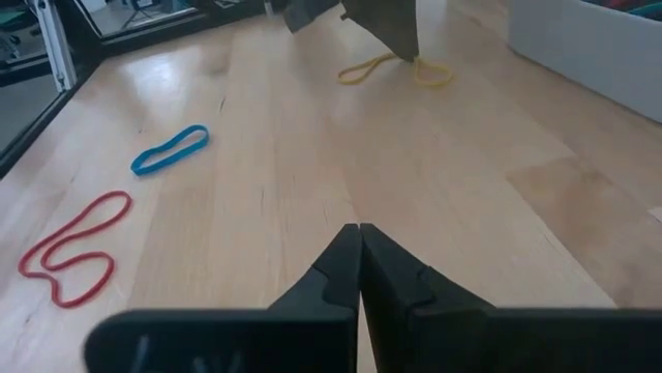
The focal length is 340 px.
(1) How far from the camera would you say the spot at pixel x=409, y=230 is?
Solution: 19.0 cm
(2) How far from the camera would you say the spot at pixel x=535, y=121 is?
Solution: 23.5 cm
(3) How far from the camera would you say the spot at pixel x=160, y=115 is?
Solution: 36.7 cm
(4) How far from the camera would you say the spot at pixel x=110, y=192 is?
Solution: 27.8 cm
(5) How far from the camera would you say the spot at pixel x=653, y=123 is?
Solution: 21.0 cm
